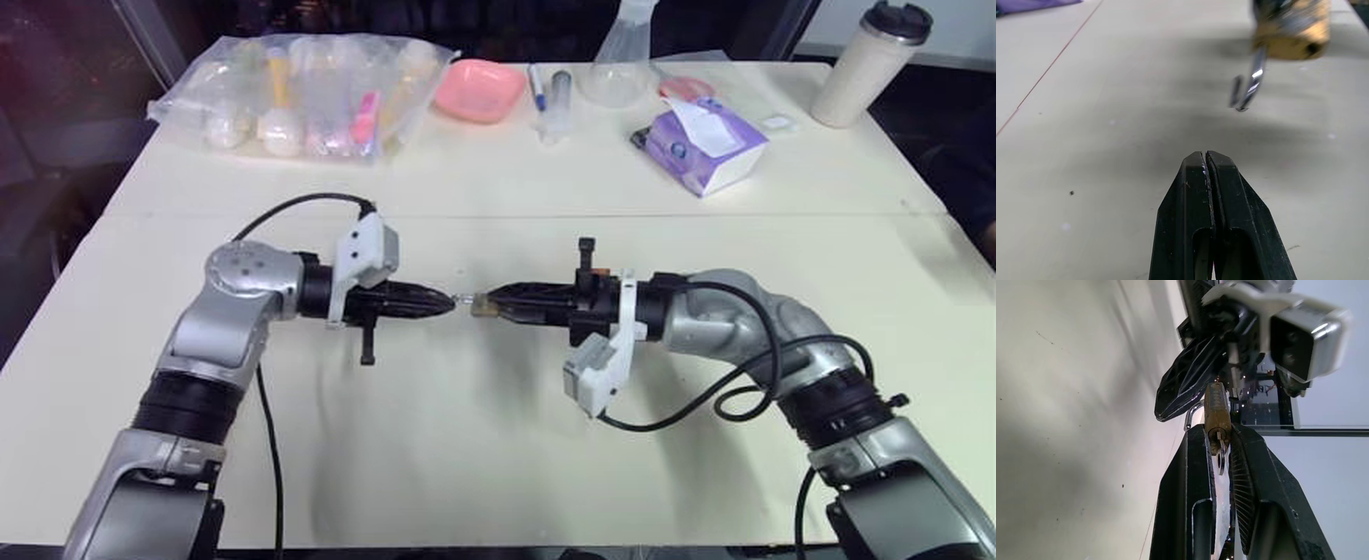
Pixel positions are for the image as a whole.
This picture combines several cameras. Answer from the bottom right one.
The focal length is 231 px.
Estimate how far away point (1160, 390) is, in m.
0.136
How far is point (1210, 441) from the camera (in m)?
0.096
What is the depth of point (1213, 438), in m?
0.095
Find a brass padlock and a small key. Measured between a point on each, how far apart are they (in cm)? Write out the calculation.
Brass padlock: pixel (1216, 416), depth ≈ 9.7 cm
Small key: pixel (1220, 459), depth ≈ 9.6 cm
Offset across the image ≈ 1.8 cm
Depth offset = 9.7 − 9.6 = 0.1 cm
Total distance = √(offset across the image² + depth offset²) = √(1.8² + 0.1²) = 1.8 cm
